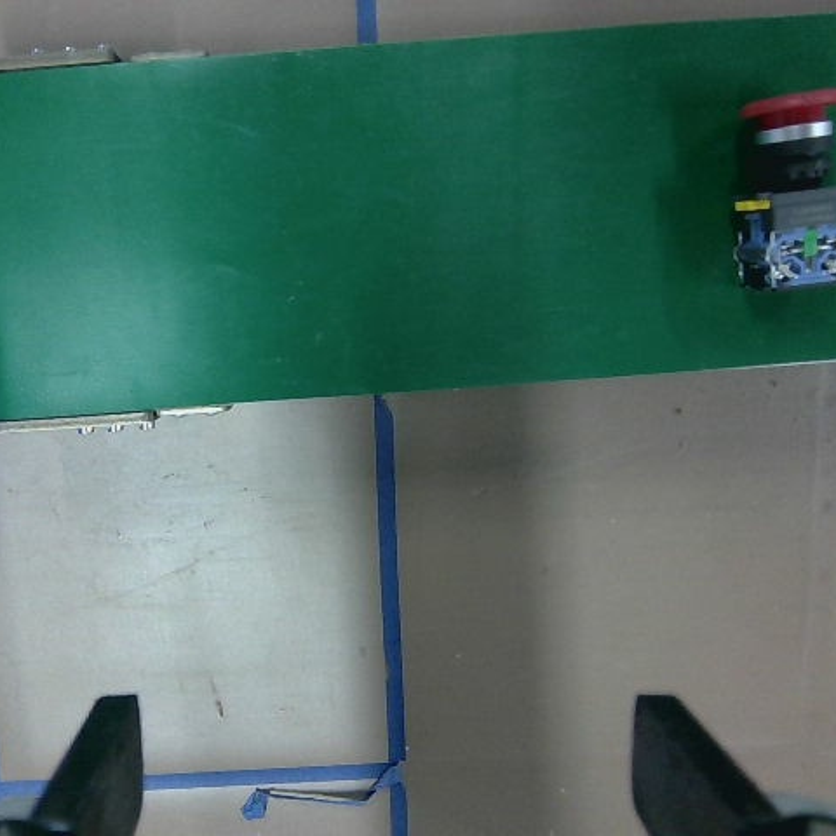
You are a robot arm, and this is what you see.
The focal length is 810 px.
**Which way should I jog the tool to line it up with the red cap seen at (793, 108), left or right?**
Going by the photo, right.

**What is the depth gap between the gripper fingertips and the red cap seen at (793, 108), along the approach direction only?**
19.7 cm ahead.

